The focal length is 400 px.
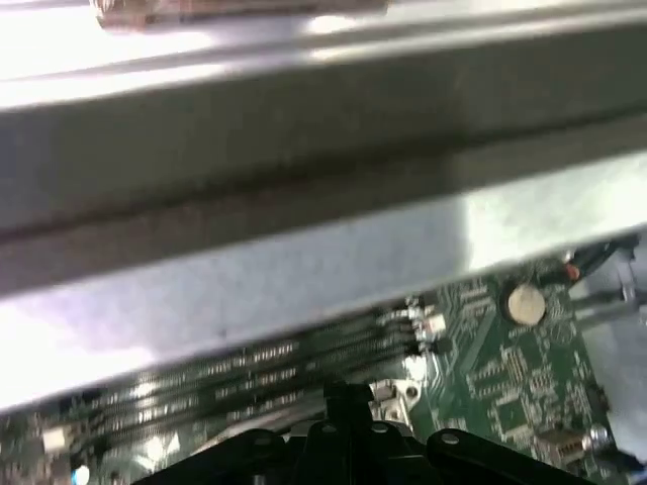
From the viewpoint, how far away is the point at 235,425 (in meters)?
0.167

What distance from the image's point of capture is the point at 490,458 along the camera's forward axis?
0.099 meters

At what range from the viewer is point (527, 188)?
0.034 meters

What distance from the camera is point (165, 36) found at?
205 mm

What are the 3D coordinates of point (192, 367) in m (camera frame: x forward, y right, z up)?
(0.167, -0.055, -0.050)

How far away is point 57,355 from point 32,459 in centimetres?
17.5

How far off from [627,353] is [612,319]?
2.0cm

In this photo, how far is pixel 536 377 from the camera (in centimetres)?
19.6

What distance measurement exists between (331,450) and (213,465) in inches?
1.11

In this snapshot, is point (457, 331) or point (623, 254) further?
point (623, 254)

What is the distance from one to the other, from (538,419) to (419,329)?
0.080m

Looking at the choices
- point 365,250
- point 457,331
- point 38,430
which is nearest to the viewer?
point 365,250

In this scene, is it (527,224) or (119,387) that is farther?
(119,387)

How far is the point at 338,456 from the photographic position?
0.095 metres

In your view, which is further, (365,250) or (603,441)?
(603,441)

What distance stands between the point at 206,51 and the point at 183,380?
164 millimetres

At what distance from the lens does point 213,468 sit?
93 millimetres

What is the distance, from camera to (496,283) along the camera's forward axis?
199 millimetres

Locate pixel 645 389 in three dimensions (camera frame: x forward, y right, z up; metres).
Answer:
(0.221, 0.180, -0.079)

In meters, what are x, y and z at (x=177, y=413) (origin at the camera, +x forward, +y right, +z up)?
(0.163, -0.060, -0.068)

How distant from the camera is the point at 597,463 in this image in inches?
7.64

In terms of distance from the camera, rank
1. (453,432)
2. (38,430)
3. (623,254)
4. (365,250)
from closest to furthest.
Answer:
(365,250), (453,432), (38,430), (623,254)
